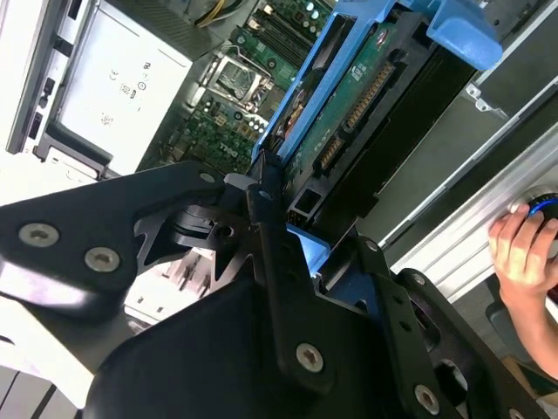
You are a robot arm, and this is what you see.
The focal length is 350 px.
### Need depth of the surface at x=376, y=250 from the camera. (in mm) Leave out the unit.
124

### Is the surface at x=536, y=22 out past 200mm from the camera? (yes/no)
yes

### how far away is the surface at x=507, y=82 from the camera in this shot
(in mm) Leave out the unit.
273

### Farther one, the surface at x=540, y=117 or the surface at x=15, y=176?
surface at x=15, y=176

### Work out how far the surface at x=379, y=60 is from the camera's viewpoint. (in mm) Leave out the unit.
105

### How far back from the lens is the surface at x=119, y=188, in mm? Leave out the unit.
87

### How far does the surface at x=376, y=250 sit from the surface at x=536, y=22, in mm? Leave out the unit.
251

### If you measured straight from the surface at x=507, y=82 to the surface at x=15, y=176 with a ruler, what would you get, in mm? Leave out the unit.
438

